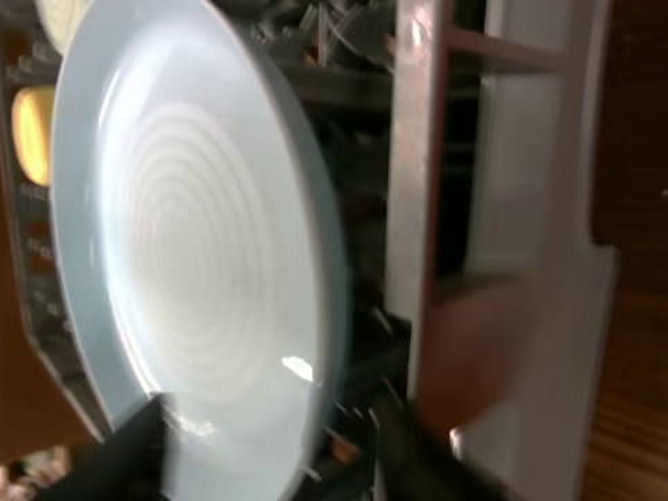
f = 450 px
Prompt: Estimate the straight-line distance from the gripper tips to the plate at 195,215. Use cm.
Response: 10.2 cm

